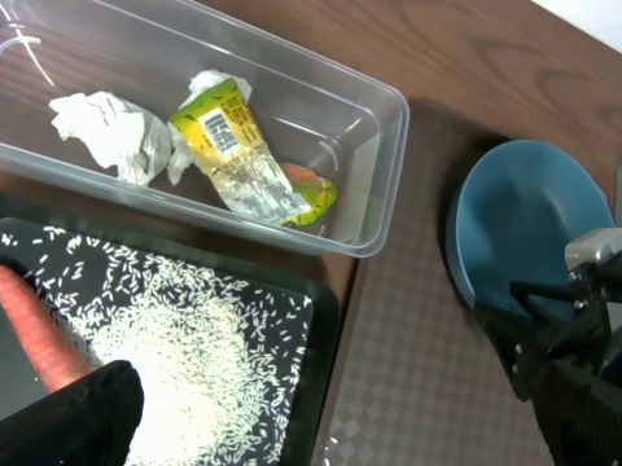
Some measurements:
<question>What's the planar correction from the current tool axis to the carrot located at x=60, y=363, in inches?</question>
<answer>left 7.3 and down 5.1</answer>
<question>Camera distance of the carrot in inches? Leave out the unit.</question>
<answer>11.1</answer>
